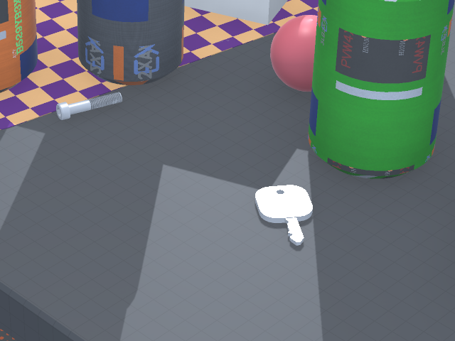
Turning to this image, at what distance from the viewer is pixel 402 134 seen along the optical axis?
77.1 cm

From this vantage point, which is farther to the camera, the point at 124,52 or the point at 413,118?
the point at 124,52

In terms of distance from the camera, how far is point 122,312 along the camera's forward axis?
69.7 cm

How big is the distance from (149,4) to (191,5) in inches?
4.39

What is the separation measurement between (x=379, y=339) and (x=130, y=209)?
0.151m

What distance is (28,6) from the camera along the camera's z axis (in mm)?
830

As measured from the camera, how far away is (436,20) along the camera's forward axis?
0.740 m

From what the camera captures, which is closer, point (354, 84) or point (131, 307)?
point (131, 307)

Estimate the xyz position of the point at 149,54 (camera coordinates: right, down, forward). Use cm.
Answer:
(-4.3, -6.4, 84.2)

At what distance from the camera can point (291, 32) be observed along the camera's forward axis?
0.836 m

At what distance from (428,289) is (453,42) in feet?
0.776

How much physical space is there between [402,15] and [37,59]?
0.235 m

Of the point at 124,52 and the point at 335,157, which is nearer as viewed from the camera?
the point at 335,157

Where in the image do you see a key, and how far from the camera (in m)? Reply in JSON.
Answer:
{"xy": [285, 207], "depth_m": 0.763}

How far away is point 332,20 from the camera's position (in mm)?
748

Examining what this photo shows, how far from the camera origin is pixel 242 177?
0.789 metres

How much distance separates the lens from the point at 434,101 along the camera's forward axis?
0.774m

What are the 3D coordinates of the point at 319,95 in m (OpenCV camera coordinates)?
(0.047, -0.038, 0.779)
